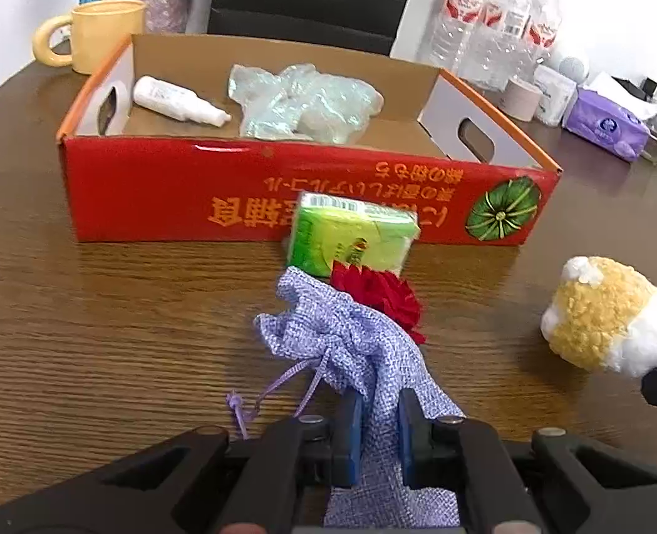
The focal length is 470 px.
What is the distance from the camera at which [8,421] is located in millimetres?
169

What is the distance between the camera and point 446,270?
1.017ft

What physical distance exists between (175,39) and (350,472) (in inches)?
16.67

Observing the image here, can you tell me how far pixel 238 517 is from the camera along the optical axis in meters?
0.06

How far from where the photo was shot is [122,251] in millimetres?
266

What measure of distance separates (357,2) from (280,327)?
0.54 meters

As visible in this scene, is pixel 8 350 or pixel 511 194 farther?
pixel 511 194

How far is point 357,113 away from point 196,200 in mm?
182

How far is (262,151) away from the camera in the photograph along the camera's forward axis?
0.812ft

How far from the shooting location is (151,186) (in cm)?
24.6

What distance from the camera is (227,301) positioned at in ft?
0.83

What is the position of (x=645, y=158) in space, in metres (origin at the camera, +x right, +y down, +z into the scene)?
(0.571, -0.208, 0.697)

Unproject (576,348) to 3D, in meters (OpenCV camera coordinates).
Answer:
(0.134, 0.044, 0.227)

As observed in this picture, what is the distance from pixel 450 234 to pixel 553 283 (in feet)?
0.30

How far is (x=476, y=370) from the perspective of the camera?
247mm

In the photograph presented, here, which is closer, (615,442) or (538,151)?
(615,442)

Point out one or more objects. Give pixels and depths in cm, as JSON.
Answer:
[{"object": "yellow mug", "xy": [97, 35], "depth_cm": 44.1}, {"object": "green tissue pack", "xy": [349, 236], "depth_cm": 25.3}, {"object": "red cardboard box", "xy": [198, 193], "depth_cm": 25.7}, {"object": "red rose", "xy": [385, 294], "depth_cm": 18.9}, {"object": "white bottle", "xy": [178, 97], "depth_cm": 38.5}, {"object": "lilac drawstring pouch", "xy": [347, 340], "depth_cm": 15.2}]

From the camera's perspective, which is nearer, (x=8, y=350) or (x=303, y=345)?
(x=303, y=345)
